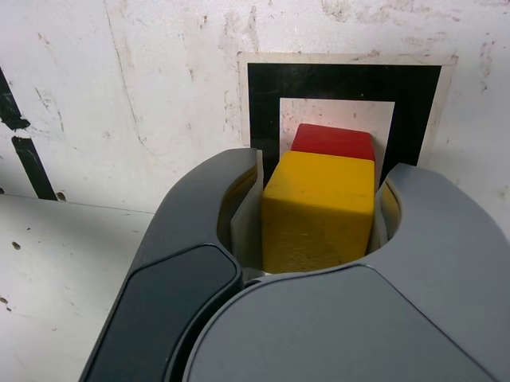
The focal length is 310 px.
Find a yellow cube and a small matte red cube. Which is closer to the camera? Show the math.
Yellow cube: at (317, 198), depth ≈ 10.6 cm
Small matte red cube: at (314, 138), depth ≈ 15.7 cm
Compare the depths: 10.6 < 15.7
Closer: yellow cube
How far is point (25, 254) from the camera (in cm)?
31.1
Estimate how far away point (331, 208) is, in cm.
10.2
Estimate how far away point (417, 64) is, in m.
0.15
